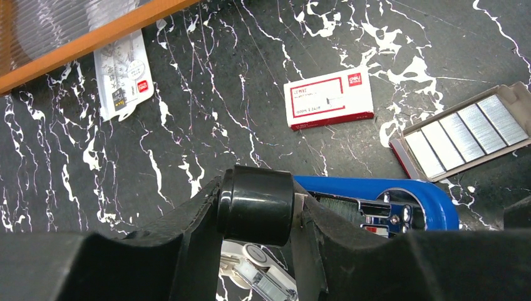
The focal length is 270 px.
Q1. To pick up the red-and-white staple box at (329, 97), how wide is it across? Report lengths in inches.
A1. 1.6 inches

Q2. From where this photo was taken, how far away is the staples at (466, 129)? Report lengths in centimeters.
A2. 18.7 centimeters

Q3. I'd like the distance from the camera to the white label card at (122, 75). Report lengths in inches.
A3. 13.0 inches

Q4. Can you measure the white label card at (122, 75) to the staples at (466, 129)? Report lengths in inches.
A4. 13.9 inches

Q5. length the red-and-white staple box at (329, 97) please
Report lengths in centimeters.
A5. 6.7 centimeters

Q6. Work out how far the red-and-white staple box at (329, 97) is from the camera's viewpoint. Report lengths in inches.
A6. 8.6 inches

